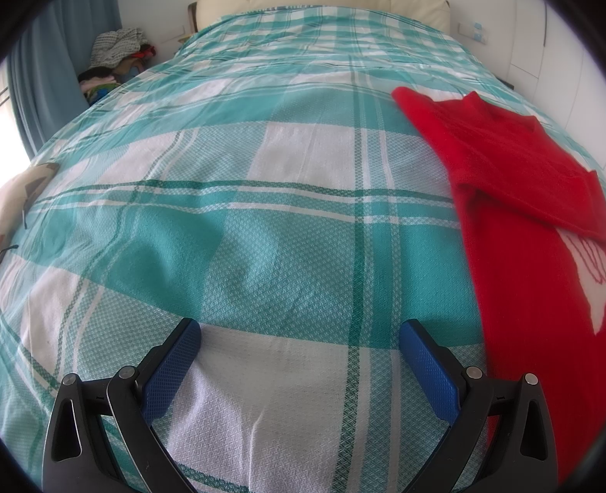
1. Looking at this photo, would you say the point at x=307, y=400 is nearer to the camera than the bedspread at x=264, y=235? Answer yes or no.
yes
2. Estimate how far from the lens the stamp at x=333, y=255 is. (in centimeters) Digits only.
not in this picture
